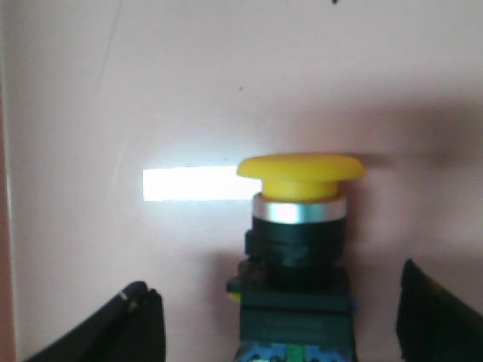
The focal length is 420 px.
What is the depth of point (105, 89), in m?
0.158
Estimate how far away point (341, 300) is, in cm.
11.6
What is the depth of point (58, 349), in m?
0.081
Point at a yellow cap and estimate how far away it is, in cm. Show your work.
Position in the image: (292, 176)
Endpoints: (249, 177), (358, 177)
Size in the image = 358 - 249 = 109 px
Physical size ≈ 3.3 cm
Distance from the camera = focal length × physical size / size in the image = 420 × 3.3 / 109 = 12.7 cm
